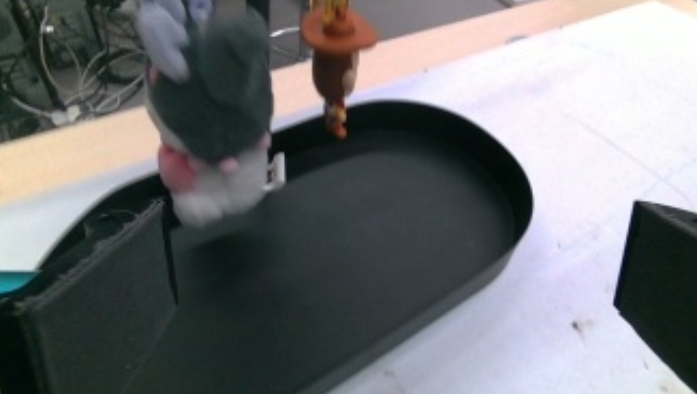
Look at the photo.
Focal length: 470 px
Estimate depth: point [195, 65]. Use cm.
Approximately 18.2 cm.
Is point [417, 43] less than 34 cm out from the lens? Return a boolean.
False
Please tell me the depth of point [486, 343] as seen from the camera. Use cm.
Approximately 25.5 cm.
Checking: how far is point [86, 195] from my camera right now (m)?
Roughly 0.302 m.
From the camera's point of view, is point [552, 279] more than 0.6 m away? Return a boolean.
False
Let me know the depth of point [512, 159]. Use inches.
About 12.3 in from the camera.
